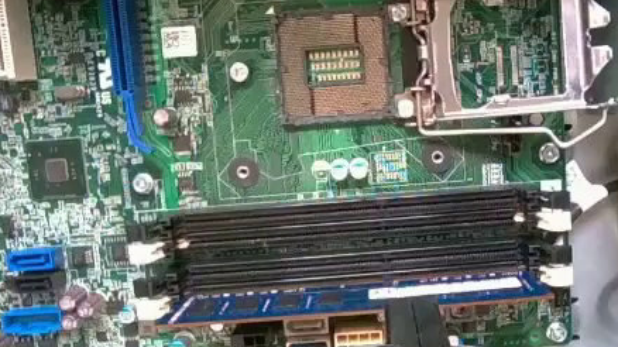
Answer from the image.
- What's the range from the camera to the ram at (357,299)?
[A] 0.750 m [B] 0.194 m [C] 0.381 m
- B
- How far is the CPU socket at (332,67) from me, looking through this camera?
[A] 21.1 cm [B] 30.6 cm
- A
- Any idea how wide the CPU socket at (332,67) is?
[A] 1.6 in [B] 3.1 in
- A
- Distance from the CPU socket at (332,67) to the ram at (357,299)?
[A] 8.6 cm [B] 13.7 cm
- A
